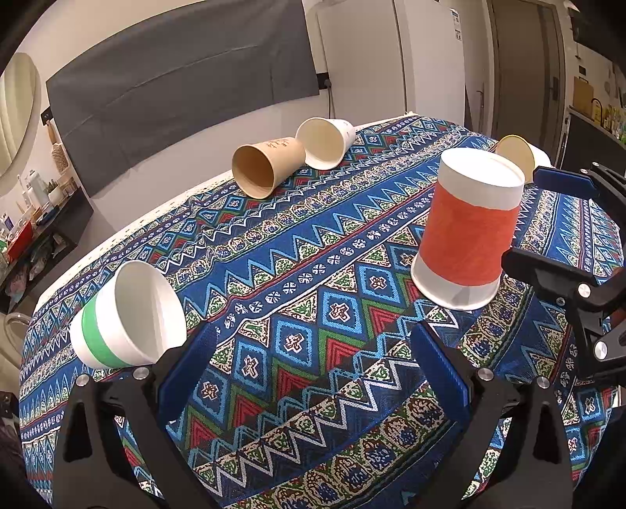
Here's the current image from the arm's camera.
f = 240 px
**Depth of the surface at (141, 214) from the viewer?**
It's roughly 84.5 cm from the lens.

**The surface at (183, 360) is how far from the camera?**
7.8 cm or so.

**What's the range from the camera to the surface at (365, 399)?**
11.4 cm from the camera.

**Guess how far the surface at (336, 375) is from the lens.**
About 12.9 cm from the camera.

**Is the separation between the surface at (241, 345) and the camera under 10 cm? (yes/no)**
No.

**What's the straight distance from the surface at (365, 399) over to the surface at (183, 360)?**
Estimated: 9.6 cm.

